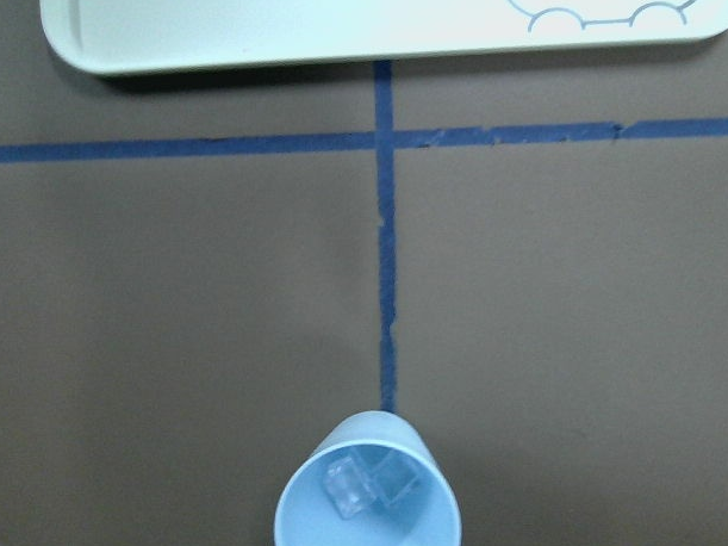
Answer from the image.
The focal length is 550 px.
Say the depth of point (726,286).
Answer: About 29.7 cm
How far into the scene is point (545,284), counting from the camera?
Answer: About 30.1 cm
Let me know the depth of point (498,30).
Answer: About 29.7 cm
